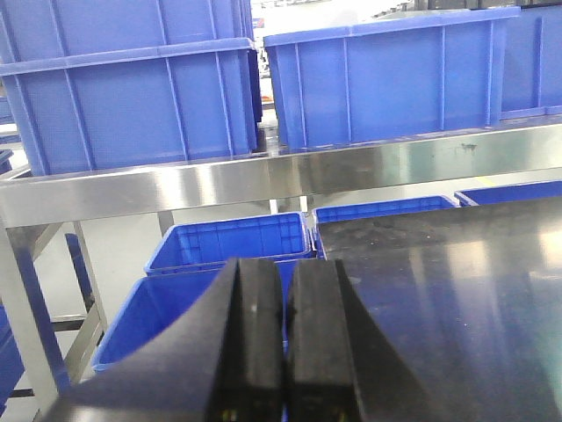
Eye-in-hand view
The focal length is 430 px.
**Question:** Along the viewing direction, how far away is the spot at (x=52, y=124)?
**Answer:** 59.8cm

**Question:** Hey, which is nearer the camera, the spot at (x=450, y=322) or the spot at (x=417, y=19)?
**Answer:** the spot at (x=450, y=322)

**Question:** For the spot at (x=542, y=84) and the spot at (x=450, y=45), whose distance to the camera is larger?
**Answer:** the spot at (x=542, y=84)

